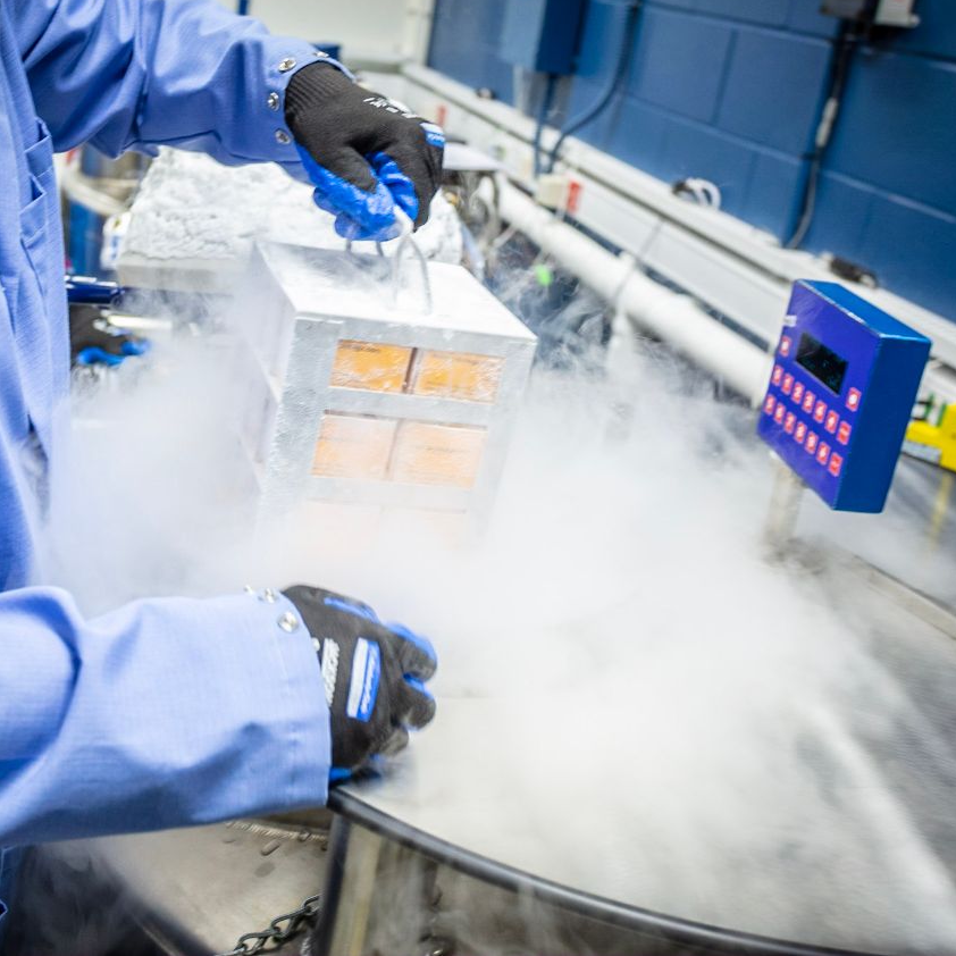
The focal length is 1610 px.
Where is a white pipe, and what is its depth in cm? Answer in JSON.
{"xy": [643, 299], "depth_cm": 244.4}
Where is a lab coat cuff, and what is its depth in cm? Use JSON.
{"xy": [296, 703], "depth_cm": 104.6}
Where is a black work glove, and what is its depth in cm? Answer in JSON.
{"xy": [367, 677], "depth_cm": 107.5}
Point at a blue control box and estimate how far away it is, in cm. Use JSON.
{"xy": [841, 393], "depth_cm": 130.0}
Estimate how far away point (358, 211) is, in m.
1.378
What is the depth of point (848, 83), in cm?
244.1
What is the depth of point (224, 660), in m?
1.049
